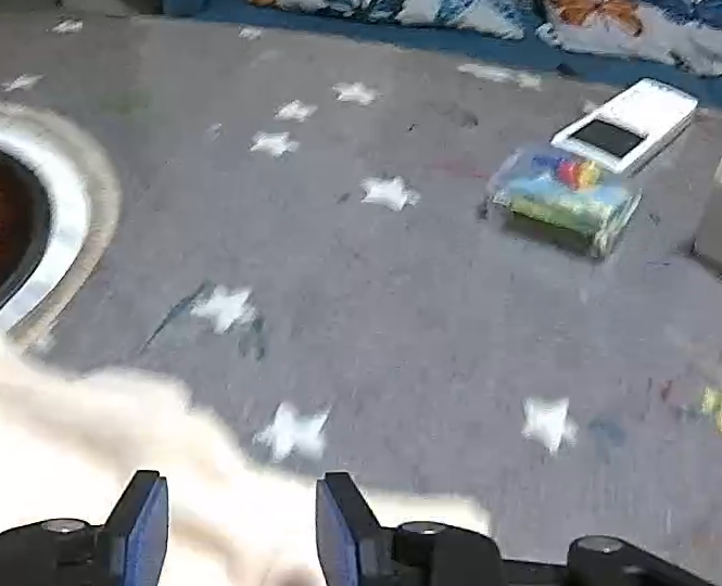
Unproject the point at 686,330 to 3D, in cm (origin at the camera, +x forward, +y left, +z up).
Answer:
(32.5, -14.0, -1.6)

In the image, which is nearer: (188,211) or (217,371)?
(217,371)

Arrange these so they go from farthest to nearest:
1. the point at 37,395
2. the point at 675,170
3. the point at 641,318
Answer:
the point at 675,170 > the point at 641,318 > the point at 37,395

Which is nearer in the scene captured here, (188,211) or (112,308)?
(112,308)

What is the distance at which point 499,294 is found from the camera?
0.331m

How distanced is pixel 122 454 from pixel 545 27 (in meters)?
1.727

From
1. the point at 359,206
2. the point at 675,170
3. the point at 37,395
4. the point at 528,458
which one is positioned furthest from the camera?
the point at 675,170

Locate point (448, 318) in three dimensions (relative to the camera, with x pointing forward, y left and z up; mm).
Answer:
(314, -34, -10)

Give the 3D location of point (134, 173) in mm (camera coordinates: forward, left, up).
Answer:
(379, 109, 59)

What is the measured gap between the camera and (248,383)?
27.0cm

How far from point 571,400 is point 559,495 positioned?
46 mm

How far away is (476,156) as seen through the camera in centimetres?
43.1

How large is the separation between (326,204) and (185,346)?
118 millimetres

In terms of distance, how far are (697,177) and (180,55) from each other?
338mm

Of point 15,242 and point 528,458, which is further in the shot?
point 15,242

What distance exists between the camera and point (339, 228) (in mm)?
357

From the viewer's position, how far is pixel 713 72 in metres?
1.720

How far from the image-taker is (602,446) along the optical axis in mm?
265

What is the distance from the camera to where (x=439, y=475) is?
0.809ft

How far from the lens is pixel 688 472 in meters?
0.258

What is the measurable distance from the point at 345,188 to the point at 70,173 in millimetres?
137

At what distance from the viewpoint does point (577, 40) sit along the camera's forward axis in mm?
1683

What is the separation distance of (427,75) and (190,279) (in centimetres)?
27.5
